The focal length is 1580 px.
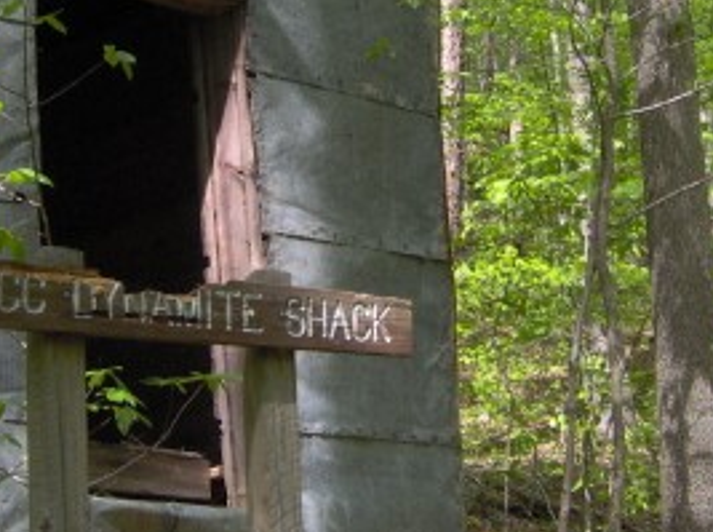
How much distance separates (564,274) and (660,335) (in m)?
1.07

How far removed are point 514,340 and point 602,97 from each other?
2.97 metres

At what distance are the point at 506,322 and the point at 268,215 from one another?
362 centimetres

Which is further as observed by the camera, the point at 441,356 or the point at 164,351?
the point at 164,351

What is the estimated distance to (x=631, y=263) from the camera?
13.7 m

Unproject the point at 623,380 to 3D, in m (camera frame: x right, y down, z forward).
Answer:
(1.41, 0.60, 8.52)

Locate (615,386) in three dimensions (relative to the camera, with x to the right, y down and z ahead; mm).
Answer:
(1306, 600, 8154)

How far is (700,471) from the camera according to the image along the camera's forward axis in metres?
9.14

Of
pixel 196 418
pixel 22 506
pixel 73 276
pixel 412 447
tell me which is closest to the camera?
pixel 73 276

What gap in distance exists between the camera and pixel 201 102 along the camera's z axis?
26.4 feet

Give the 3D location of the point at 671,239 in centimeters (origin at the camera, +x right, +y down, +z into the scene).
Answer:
(183, -16, 934)

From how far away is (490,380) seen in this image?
36.7ft

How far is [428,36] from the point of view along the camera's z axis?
8.85 m

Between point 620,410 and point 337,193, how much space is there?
5.89 ft

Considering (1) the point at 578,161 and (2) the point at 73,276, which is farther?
(1) the point at 578,161

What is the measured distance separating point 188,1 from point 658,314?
3.44 m

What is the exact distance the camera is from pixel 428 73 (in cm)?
883

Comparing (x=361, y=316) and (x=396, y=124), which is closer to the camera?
(x=361, y=316)

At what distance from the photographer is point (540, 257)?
35.6 feet

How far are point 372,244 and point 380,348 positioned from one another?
328 centimetres

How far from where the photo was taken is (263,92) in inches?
311

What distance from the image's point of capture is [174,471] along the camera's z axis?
315 inches

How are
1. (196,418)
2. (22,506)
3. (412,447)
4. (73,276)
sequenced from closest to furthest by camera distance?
(73,276)
(22,506)
(412,447)
(196,418)
